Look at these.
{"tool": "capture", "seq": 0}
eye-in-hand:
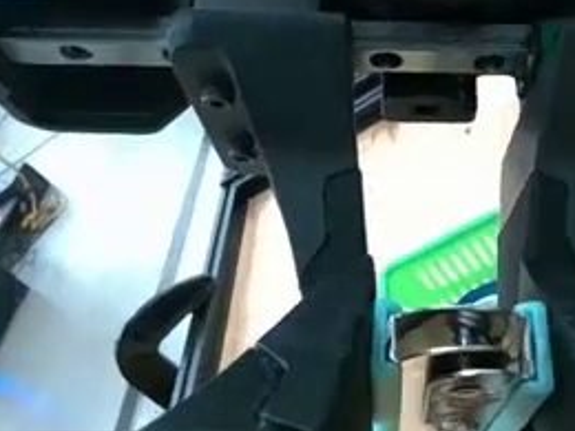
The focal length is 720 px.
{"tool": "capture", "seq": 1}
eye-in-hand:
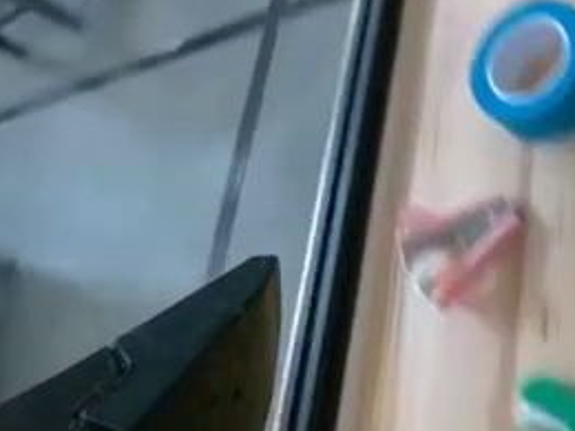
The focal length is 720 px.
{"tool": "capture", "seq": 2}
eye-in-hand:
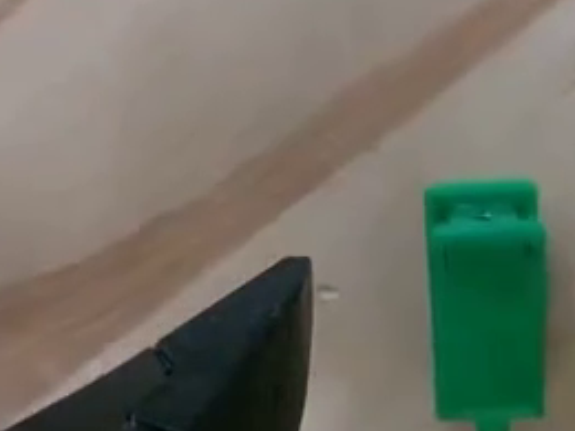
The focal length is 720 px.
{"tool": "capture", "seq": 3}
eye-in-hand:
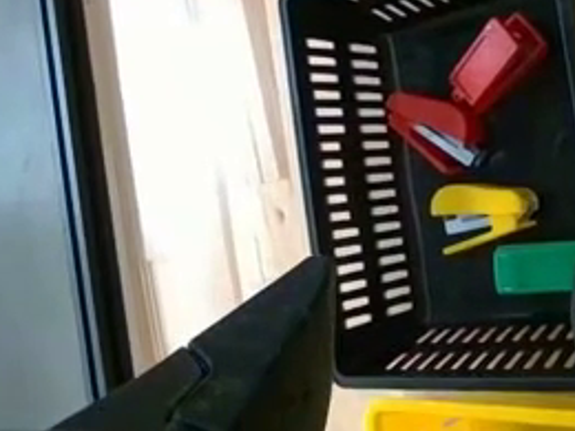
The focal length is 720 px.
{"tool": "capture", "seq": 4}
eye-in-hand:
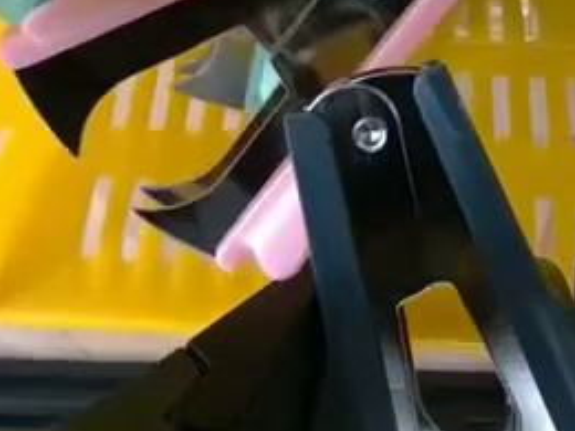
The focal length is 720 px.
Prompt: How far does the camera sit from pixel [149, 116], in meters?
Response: 0.13

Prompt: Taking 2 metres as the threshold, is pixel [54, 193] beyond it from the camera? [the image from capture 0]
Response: Yes

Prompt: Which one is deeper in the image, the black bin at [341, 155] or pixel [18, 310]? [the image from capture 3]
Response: pixel [18, 310]

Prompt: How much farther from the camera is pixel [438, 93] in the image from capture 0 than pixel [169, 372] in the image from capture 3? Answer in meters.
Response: 0.07

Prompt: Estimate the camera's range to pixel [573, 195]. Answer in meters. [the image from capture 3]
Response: 0.26

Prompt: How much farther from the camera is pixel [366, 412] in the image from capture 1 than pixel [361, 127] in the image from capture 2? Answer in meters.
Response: 0.22

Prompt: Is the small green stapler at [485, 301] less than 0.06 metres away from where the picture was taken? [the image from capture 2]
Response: No

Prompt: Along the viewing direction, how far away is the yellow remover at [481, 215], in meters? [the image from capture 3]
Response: 0.26

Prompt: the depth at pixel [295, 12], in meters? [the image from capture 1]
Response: 2.09

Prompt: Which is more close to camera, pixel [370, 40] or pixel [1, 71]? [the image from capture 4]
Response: pixel [370, 40]

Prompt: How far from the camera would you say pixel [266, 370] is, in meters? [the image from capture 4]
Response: 0.07

